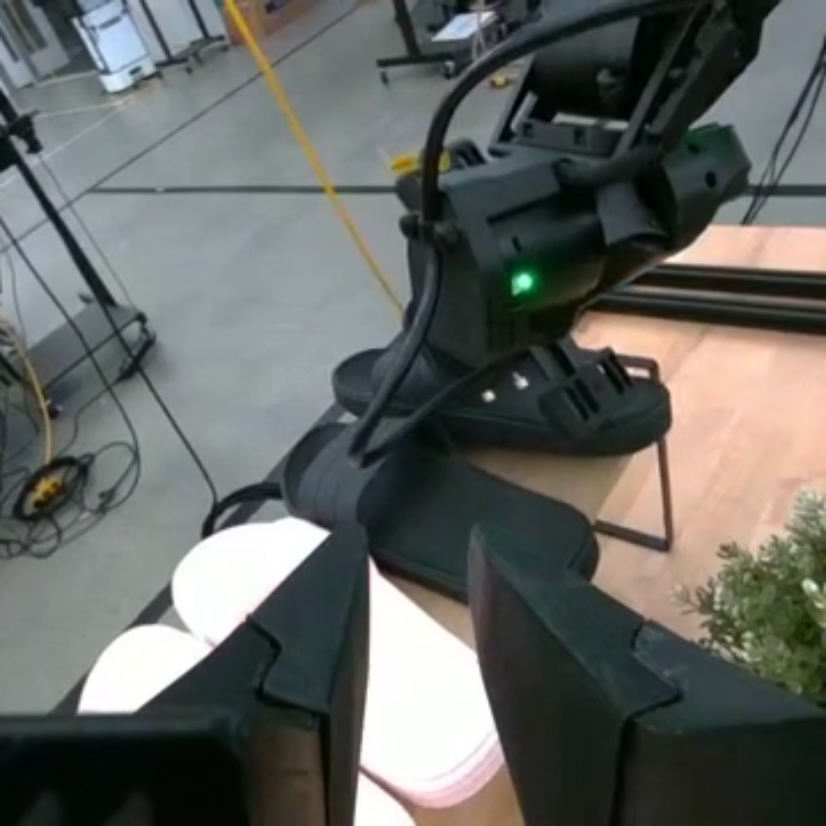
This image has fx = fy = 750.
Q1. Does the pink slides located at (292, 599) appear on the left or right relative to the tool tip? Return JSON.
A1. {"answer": "left"}

